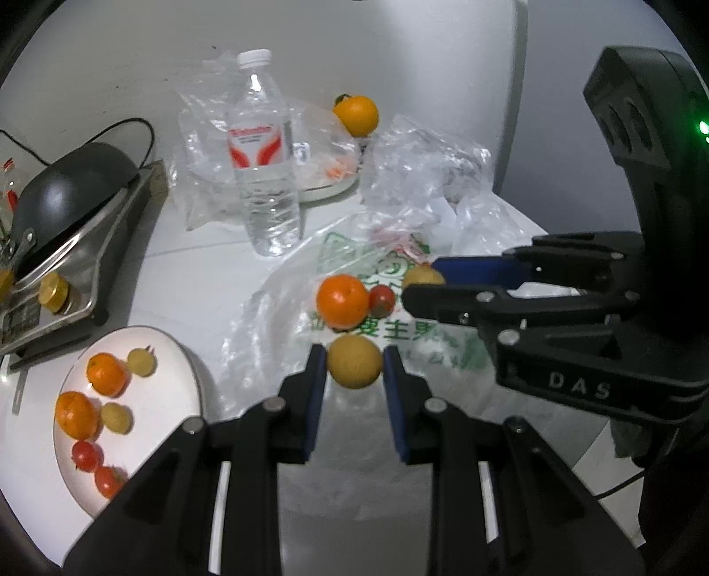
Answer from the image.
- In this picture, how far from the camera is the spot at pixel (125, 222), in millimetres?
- 285 mm
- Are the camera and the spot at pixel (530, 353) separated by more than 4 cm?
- Yes
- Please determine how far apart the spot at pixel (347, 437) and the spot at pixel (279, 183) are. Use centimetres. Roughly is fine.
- 23 cm
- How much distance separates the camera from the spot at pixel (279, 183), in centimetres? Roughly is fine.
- 25 cm
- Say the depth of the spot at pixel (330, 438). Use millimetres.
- 162 mm
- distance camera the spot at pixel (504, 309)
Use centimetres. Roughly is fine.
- 9 cm
